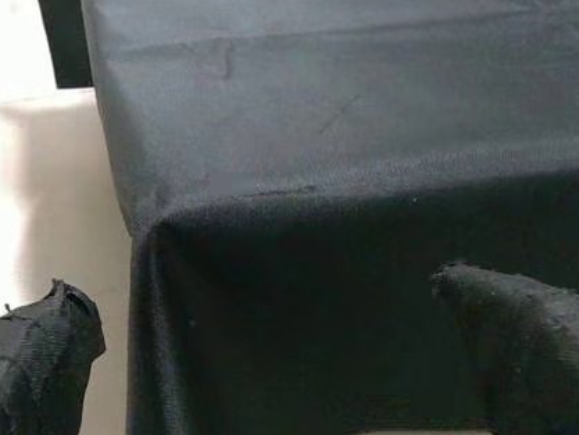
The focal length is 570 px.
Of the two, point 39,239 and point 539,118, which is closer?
point 539,118

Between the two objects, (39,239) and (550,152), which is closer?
(550,152)

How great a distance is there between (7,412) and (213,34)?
0.678 feet

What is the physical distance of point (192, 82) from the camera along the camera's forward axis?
0.217 m

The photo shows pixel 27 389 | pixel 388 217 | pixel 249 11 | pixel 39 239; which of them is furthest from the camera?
pixel 39 239

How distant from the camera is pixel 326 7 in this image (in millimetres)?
276

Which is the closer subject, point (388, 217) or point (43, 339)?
point (43, 339)

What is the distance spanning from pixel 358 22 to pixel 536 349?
219mm

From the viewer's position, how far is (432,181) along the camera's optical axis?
0.636ft

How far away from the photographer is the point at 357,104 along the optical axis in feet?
0.734

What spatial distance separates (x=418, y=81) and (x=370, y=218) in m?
0.084

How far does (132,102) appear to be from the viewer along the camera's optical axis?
204 millimetres

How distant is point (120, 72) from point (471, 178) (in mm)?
134

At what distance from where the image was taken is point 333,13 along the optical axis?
0.273 meters

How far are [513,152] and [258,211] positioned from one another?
98 millimetres

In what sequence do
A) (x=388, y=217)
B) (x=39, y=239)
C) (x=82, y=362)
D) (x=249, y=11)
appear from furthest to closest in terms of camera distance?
1. (x=39, y=239)
2. (x=249, y=11)
3. (x=388, y=217)
4. (x=82, y=362)

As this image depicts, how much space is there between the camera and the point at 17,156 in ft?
3.655

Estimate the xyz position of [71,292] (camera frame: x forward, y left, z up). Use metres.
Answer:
(0.094, 0.038, -0.013)

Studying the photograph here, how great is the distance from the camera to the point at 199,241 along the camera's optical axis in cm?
17.2

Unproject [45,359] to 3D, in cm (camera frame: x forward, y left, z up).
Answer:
(7.6, 3.4, -2.0)

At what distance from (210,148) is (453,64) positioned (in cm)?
12.3

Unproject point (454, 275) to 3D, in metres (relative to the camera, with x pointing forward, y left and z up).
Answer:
(0.103, -0.029, -0.011)

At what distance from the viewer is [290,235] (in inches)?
7.14
